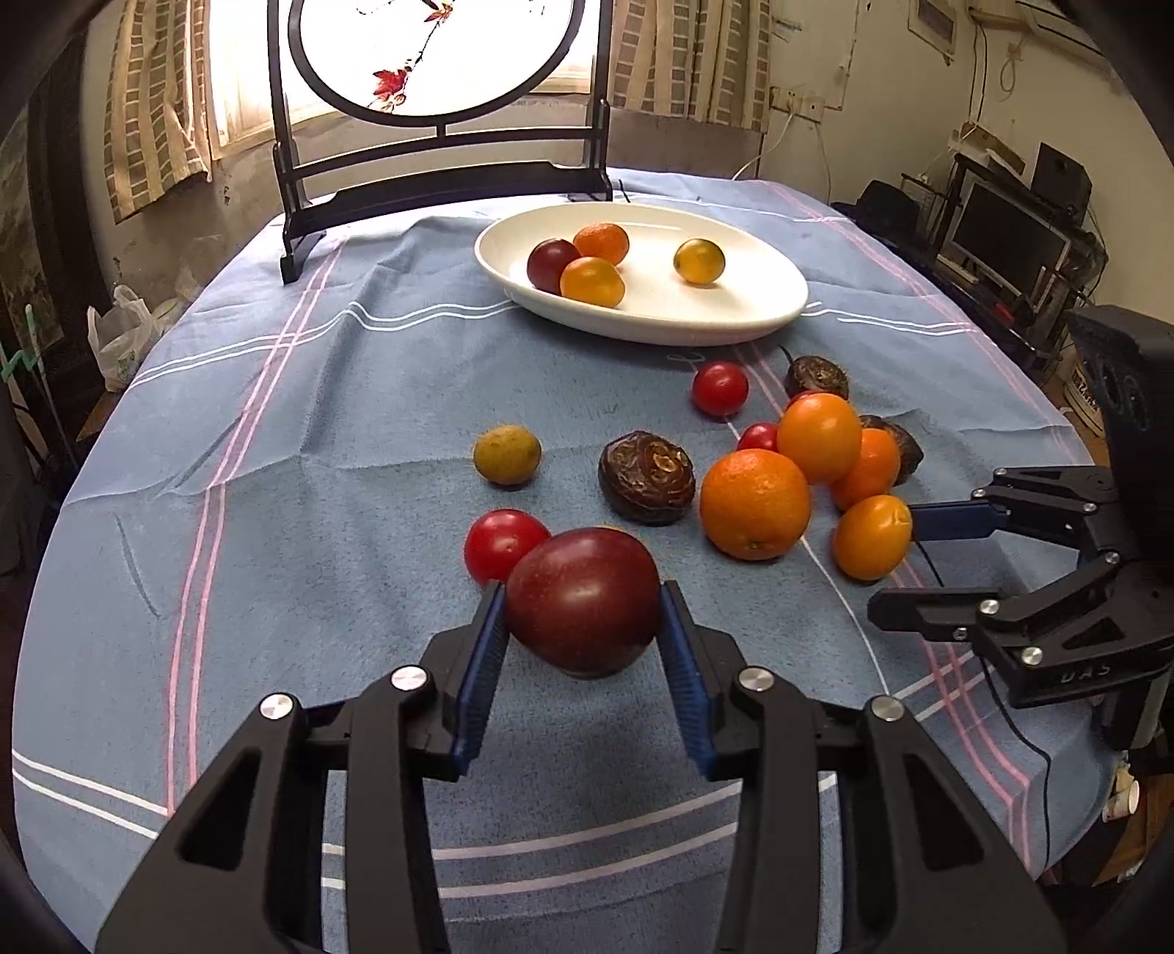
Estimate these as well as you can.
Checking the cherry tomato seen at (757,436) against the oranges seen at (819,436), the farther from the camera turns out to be the cherry tomato.
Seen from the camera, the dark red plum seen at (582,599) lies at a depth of 9.9 cm.
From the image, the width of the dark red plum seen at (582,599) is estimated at 3.8 cm.
